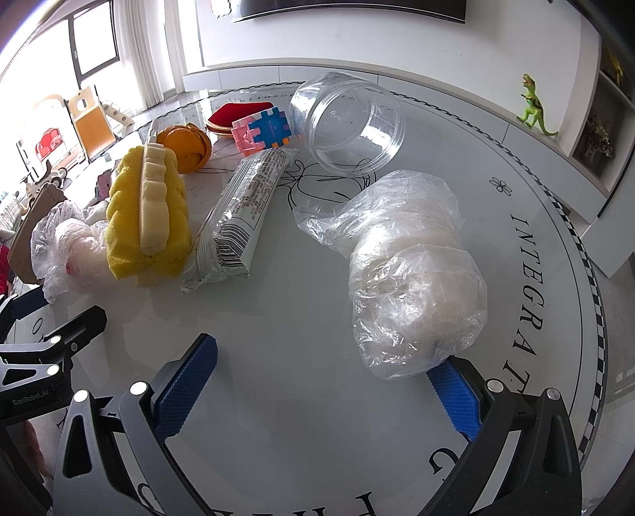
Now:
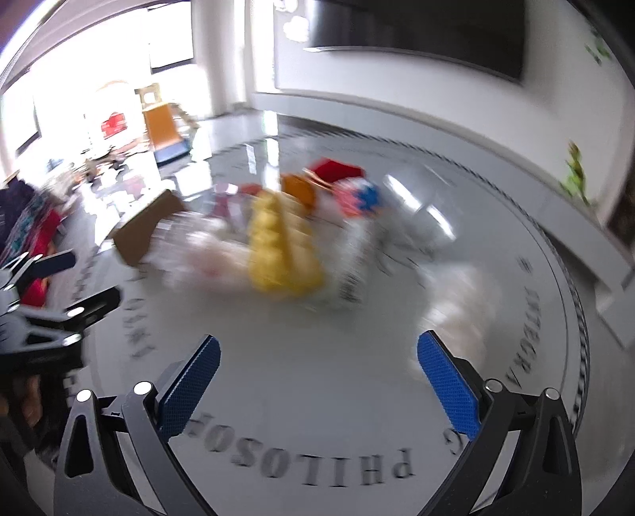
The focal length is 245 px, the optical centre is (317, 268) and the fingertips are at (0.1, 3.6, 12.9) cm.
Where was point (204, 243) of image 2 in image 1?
[67, 232]
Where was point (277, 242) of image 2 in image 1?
[118, 203]
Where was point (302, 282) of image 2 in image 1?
[160, 251]
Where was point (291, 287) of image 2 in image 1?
[151, 263]
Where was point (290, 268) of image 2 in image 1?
[139, 235]
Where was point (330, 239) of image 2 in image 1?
[219, 190]
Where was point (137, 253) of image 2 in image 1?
[29, 267]
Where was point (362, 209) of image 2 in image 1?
[261, 141]
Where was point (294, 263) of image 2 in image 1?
[141, 226]
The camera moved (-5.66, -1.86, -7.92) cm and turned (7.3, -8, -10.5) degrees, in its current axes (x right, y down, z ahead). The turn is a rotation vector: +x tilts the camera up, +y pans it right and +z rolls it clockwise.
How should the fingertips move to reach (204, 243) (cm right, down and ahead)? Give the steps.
Same point in image 1: (67, 232)
Lens distortion: too large to triangulate
Depth by eye ~ 20.8 cm
Right of the camera ~ -10.4 cm
Down from the camera ~ -2.3 cm
Offset = (right, down, depth) - fingertips = (-10.4, -2.3, 20.8) - (0.1, 3.6, 12.9) = (-10.5, -5.9, 7.9) cm
Between the fingers? no
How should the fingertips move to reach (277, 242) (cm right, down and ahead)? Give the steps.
Same point in image 1: (118, 203)
Lens distortion: too large to triangulate
Depth by eye ~ 19.9 cm
Right of the camera = (x - centre x) * depth / focal length = (277 - 317) * 19.9 / 245 = -3.2 cm
Down from the camera = (y - centre y) * depth / focal length = (242 - 268) * 19.9 / 245 = -2.1 cm
Offset = (right, down, depth) - fingertips = (-3.2, -2.1, 19.9) - (0.1, 3.6, 12.9) = (-3.3, -5.7, 7.0) cm
Between the fingers? no
